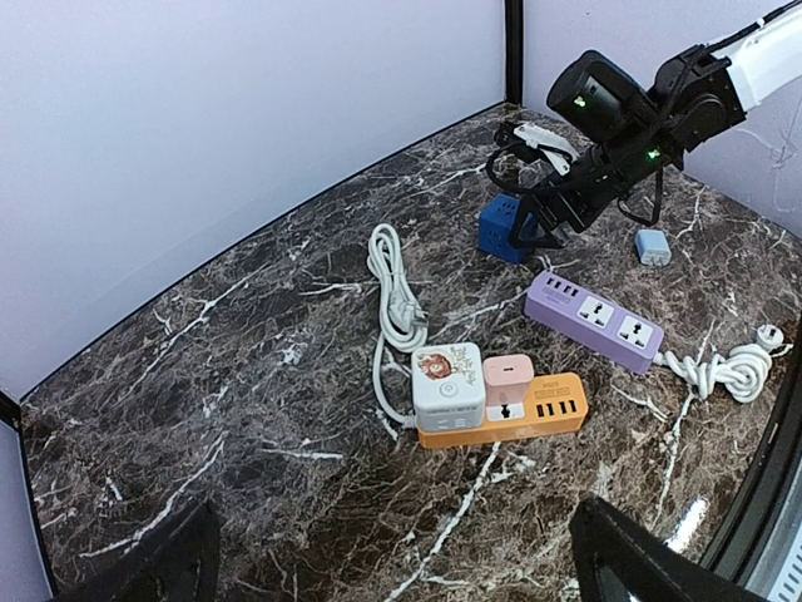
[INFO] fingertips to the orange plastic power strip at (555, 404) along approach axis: 9.2 inches.
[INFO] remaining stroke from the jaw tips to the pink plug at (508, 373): 9.1 inches.
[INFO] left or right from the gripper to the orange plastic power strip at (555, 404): Right.
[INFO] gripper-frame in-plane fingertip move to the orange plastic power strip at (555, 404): Right 5.8 inches; down 5.7 inches.
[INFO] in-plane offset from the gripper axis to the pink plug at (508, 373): Right 3.7 inches; down 4.2 inches.
